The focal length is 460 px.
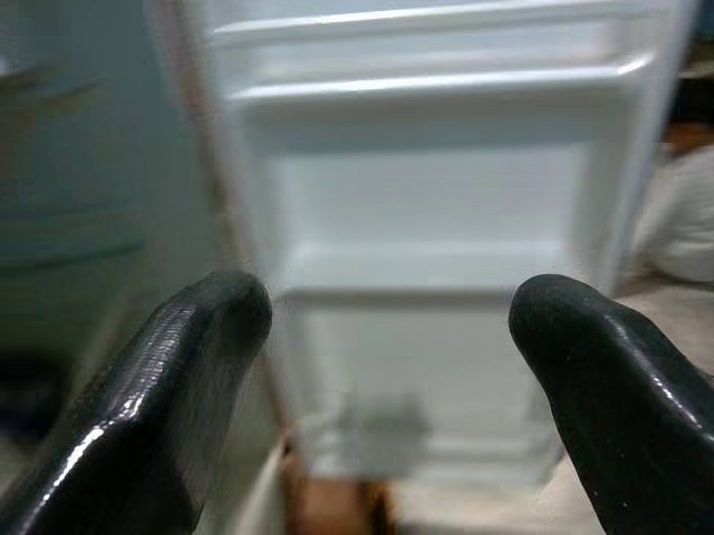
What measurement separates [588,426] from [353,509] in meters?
0.786

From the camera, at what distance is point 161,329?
0.070 meters

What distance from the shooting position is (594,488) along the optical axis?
0.076m

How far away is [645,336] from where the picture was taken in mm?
69

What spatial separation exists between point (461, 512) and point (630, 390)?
94.4cm

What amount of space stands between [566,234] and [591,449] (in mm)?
377

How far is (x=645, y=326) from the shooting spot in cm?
7.1

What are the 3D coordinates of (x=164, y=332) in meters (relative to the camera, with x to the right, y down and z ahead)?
(-0.030, 0.010, 0.069)

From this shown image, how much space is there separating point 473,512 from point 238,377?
3.087ft

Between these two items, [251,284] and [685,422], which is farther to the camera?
[251,284]

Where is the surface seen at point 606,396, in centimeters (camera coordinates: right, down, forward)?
(4.0, 2.1, 7.3)

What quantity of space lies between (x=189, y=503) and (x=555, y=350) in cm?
7.0

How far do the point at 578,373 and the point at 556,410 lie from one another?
0.039 ft

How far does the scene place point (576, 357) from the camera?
8.1cm

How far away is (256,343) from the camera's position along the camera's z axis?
9.9cm

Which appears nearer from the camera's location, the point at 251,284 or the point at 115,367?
the point at 115,367

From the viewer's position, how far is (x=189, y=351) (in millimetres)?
68

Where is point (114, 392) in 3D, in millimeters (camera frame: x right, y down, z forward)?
(-33, 17, 61)

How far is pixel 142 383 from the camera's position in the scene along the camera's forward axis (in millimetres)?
62

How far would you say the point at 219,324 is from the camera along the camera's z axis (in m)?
0.078
